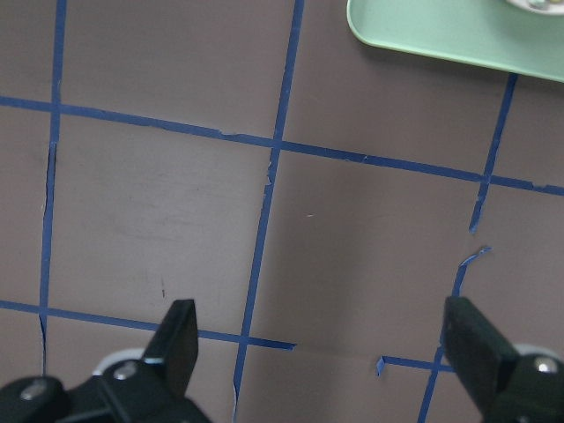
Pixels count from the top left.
How far off is the surface at column 429, row 220 from whoever took this picture?
Answer: The camera is 0.470 metres from the surface at column 429, row 220.
the camera and the surface at column 412, row 374 less than 0.4 metres apart? Write 1 for yes and 0 for no.
Answer: 0
Does the surface at column 441, row 218 fall at a range of less than 0.23 metres from the camera? Write 1 for yes and 0 for no.
Answer: 0
Compute the depth of the surface at column 534, row 229 in camera coordinates.
Answer: Somewhere near 0.475 metres.
